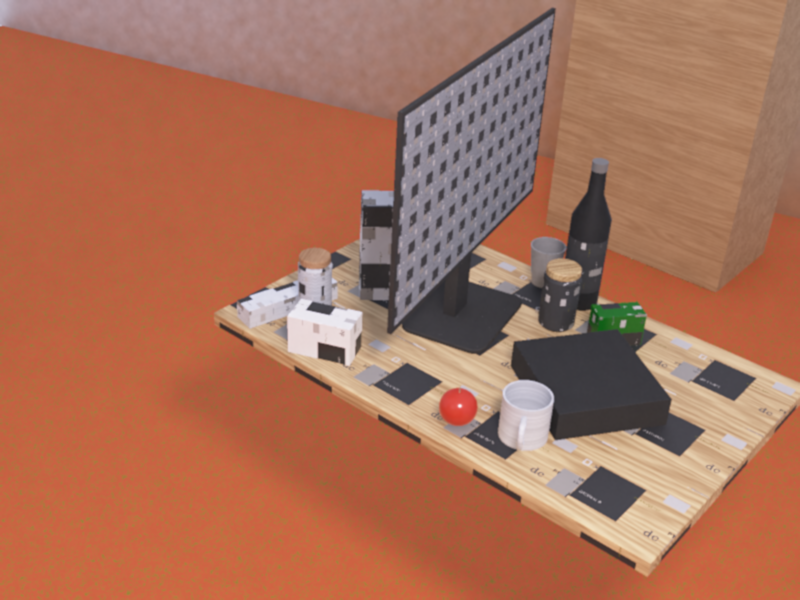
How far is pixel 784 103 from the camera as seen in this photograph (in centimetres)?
364.4

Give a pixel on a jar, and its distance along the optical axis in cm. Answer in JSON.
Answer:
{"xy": [315, 276], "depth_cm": 188.3}

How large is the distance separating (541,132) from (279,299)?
3067 millimetres

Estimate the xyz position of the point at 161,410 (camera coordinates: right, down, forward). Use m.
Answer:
(-0.717, 0.332, 3.138)

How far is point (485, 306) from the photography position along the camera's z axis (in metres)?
2.015

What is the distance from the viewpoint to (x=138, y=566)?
2612mm

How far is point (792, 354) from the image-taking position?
3547mm

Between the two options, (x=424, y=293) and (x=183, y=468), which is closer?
(x=424, y=293)

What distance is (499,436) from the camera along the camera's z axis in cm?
169.8

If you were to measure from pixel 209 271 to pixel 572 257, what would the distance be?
83.12 inches

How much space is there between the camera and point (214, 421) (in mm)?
3105

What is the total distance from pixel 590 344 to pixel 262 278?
2144 mm

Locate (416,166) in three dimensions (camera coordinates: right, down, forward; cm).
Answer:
(2.5, -20.3, 158.6)

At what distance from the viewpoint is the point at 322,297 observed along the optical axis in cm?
191.2

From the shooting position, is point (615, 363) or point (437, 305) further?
point (437, 305)

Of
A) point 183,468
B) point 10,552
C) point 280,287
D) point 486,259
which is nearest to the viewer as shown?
point 280,287

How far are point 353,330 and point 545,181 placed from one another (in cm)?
293.7

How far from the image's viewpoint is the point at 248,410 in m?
3.157
